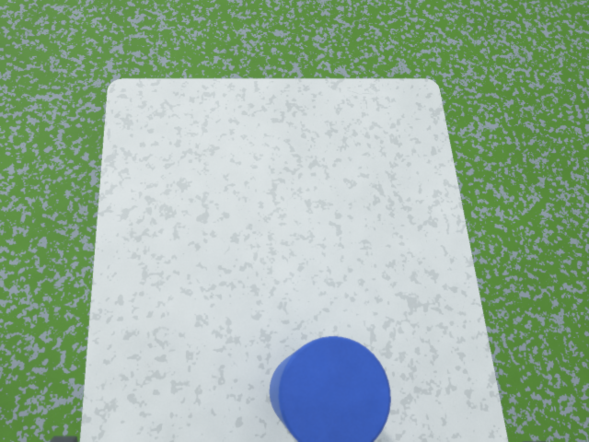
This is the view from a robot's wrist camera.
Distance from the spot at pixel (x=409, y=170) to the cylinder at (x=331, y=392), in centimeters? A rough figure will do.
17cm
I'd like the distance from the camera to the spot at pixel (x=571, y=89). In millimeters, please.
314mm
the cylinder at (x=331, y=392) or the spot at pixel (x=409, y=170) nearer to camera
The cylinder at (x=331, y=392)
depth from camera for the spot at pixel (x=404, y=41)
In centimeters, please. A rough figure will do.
32cm
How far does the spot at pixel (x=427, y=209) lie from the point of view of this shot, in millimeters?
275mm
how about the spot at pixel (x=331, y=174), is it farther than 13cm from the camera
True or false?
True
